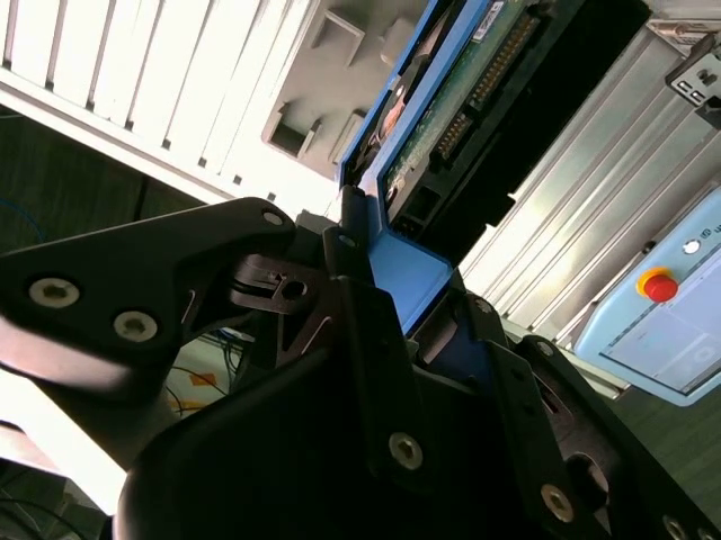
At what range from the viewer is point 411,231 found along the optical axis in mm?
135

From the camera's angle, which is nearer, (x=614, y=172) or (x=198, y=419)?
(x=198, y=419)

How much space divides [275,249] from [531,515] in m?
0.07

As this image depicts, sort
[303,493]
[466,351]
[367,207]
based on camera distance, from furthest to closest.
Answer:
[367,207], [466,351], [303,493]

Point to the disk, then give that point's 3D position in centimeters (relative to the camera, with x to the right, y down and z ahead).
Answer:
(468, 95), at (3.0, -4.8, 12.2)

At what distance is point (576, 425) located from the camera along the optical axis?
106 mm

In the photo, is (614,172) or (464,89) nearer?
(464,89)

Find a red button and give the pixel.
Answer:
(656,287)

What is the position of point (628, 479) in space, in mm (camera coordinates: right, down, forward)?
(55, 44, 91)

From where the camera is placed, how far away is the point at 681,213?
0.48 m

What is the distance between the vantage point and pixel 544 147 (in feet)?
0.40

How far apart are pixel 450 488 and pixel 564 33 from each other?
4.23 inches

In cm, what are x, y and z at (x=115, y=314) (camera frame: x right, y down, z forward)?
(-3.8, 0.7, 6.9)

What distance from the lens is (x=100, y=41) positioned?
41.4cm

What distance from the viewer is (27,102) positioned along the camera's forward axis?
442 mm

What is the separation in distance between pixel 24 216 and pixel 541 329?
5.129ft

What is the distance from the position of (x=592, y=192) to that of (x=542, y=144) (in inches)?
16.02

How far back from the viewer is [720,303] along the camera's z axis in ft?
1.64

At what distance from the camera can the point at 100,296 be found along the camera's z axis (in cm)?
7.0
